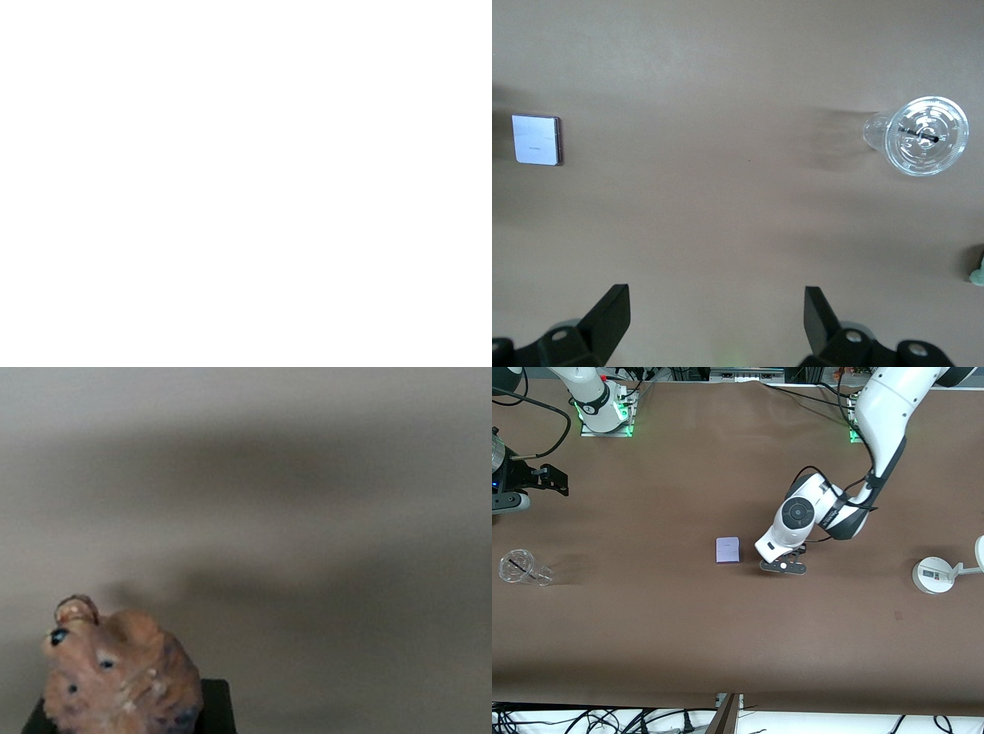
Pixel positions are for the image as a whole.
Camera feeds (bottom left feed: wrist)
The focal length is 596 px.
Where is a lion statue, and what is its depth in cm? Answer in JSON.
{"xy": [120, 690], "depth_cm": 11.9}
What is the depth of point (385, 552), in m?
0.203
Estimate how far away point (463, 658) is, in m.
0.210
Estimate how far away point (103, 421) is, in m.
0.195
